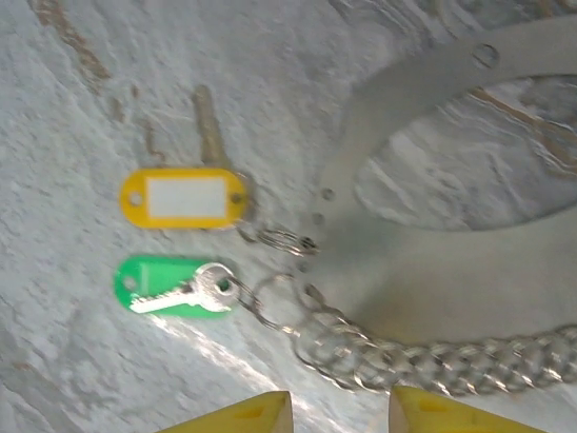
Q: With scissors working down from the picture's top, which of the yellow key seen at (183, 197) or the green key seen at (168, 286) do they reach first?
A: the yellow key
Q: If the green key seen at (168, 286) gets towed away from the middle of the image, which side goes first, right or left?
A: left
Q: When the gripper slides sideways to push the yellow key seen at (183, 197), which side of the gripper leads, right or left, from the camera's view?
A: left
